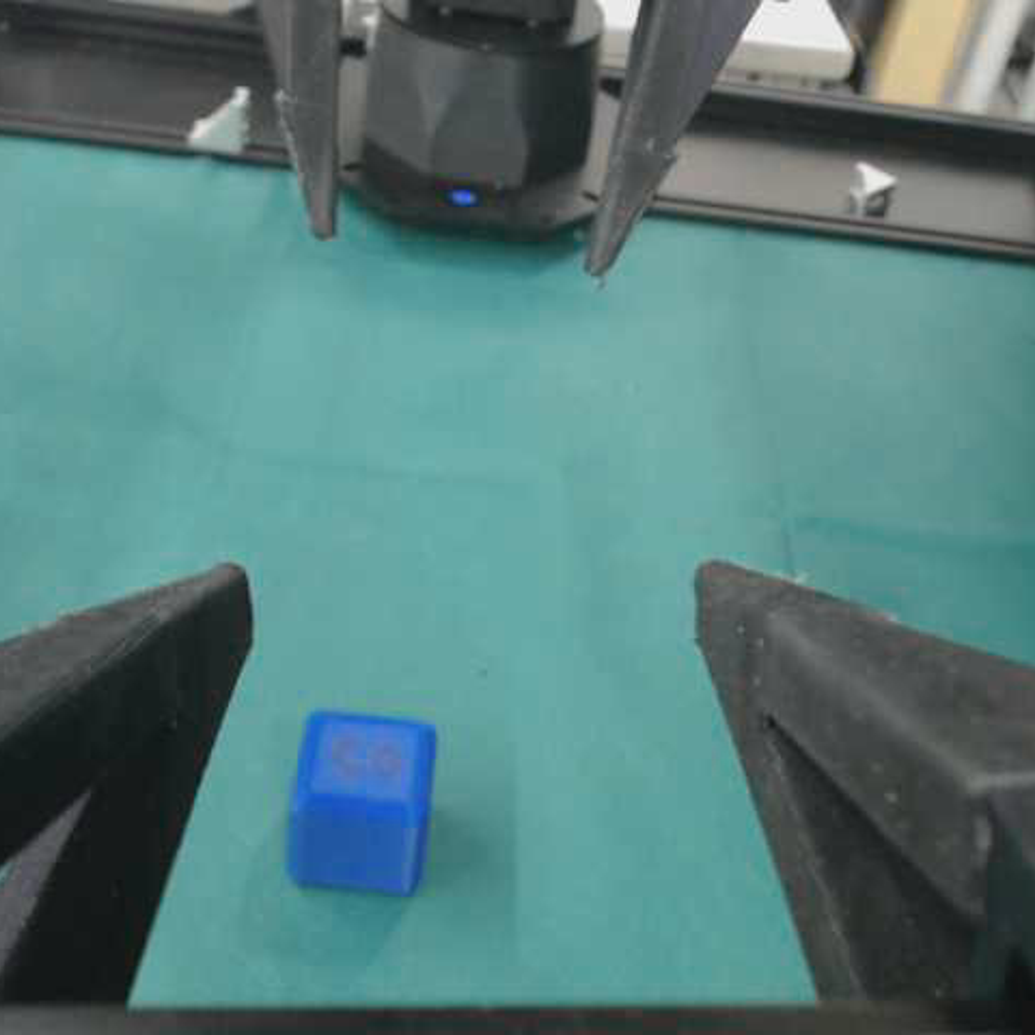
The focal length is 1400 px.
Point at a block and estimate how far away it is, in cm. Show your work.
Pixel: (363, 803)
Opposite edges: (352, 891), (369, 718)
Size in pixels = sqrt((369 - 352)**2 + (891 - 718)**2) = 174 px
Physical size ~ 5.3 cm
Depth = focal length * physical size / size in pixels = 1400 * 5.3 / 174 = 42.6 cm
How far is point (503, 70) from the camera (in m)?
0.686
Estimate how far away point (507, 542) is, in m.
0.554
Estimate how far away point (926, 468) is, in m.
0.625
